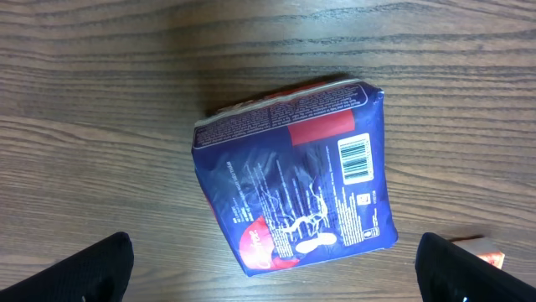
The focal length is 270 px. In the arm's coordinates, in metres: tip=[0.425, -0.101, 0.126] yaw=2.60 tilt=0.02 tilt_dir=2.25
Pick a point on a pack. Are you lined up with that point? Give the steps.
Pack: at (287, 149)
Spot straight below the gripper: (264, 153)
Gap right in the picture ≈ 0.013 m
Gap up in the picture ≈ 0.002 m
Picture right, in the arm's axes = (cos(yaw), sin(yaw)) = (cos(2.60), sin(2.60)) = (-0.857, 0.516)
Picture up, in the arm's axes = (-sin(yaw), cos(yaw)) = (-0.516, -0.857)
Move = gap right * picture right + gap up * picture up = 0.013 * (-0.857, 0.516) + 0.002 * (-0.516, -0.857) = (-0.012, 0.005) m
New position = tip + move = (0.425, -0.101) + (-0.012, 0.005) = (0.413, -0.096) m
Distance to move = sqrt((-0.012)^2 + 0.005^2) = 0.013 m
Lined up (within 0.02 m)? 0.013 < 0.02, so yes
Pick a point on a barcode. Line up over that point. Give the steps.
Barcode: at (354, 146)
Spot straight below the gripper: (264, 153)
Gap right in the picture ≈ 0.053 m
Gap up in the picture ≈ 0.004 m
Picture right, in the arm's axes = (cos(yaw), sin(yaw)) = (cos(2.60), sin(2.60)) = (-0.857, 0.516)
Picture up, in the arm's axes = (-sin(yaw), cos(yaw)) = (-0.516, -0.857)
Move = gap right * picture right + gap up * picture up = 0.053 * (-0.857, 0.516) + 0.004 * (-0.516, -0.857) = (-0.047, 0.024) m
New position = tip + move = (0.425, -0.101) + (-0.047, 0.024) = (0.378, -0.077) m
Distance to move = sqrt((-0.047)^2 + 0.024^2) = 0.053 m
Already lined up (within 0.02 m)? 0.053 >= 0.02, so no
